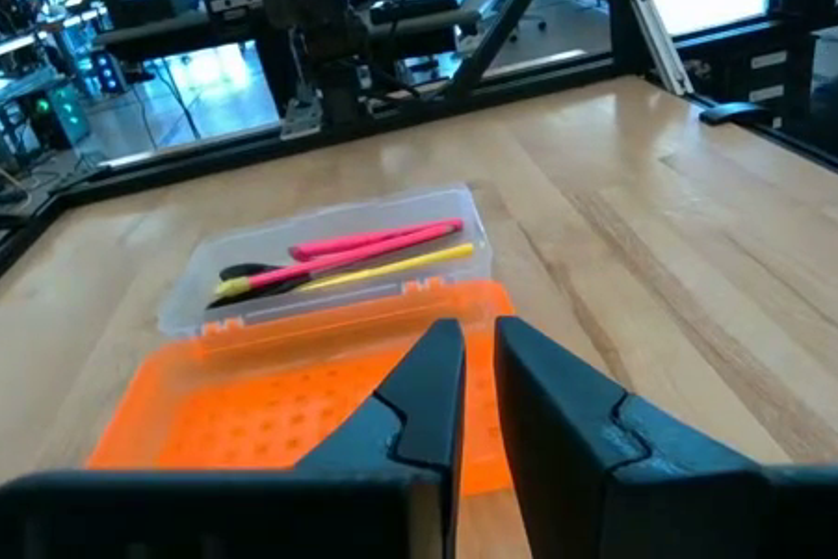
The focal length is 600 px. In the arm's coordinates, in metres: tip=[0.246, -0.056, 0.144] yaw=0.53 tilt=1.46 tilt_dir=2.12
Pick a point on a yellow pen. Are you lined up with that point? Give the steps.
Yellow pen: at (459, 251)
Spot straight below the gripper: below the picture
Gap right in the picture ≈ -0.006 m
Gap up in the picture ≈ 0.302 m
Picture right, in the arm's axes = (cos(yaw), sin(yaw)) = (cos(0.53), sin(0.53)) = (0.863, 0.506)
Picture up, in the arm's axes = (-sin(yaw), cos(yaw)) = (-0.506, 0.863)
Move = gap right * picture right + gap up * picture up = -0.006 * (0.863, 0.506) + 0.302 * (-0.506, 0.863) = (-0.158, 0.258) m
New position = tip + move = (0.246, -0.056) + (-0.158, 0.258) = (0.088, 0.202) m
Length of the move = sqrt((-0.158)^2 + 0.258^2) = 0.303 m
Lined up (within 0.02 m)? 0.303 >= 0.02, so no
